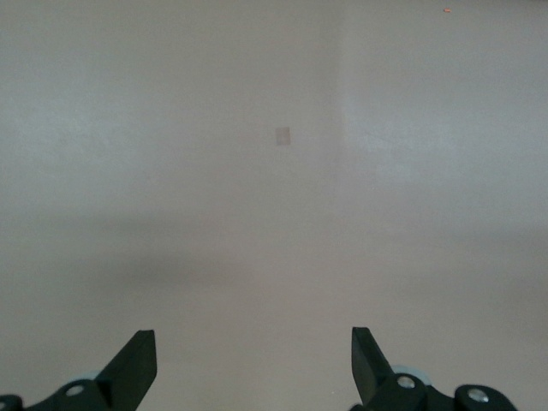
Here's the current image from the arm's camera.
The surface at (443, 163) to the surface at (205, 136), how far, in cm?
40.3
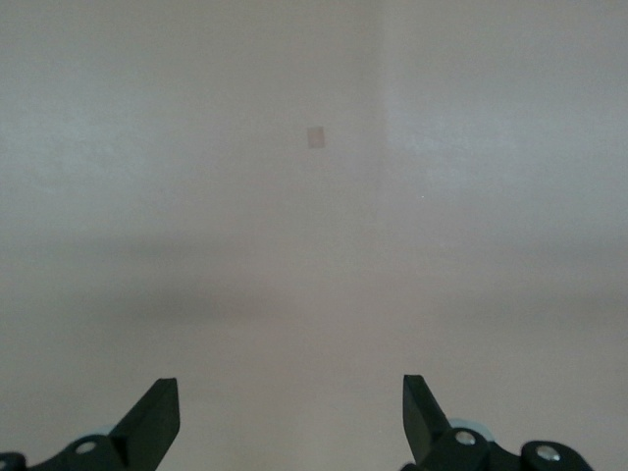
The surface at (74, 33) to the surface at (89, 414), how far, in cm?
56.1
